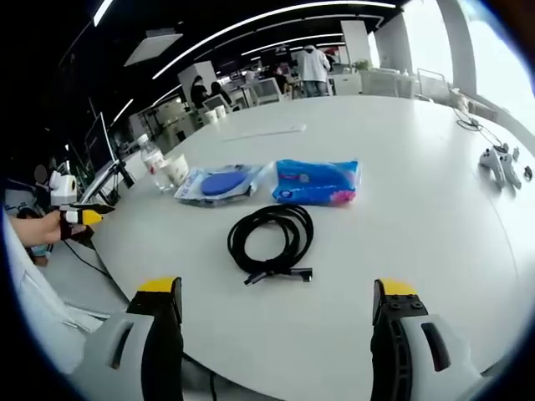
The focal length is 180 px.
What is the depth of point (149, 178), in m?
0.607
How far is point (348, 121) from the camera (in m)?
0.490
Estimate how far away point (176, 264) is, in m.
0.233
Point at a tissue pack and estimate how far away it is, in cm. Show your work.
Position in the image: (316, 182)
Edge pixels: (277, 182), (359, 182)
Apparent size = 359 - 277 = 82 px
Physical size: about 13.1 cm
Distance = focal length * physical size / apparent size = 180 * 13.1 / 82 = 28.8 cm
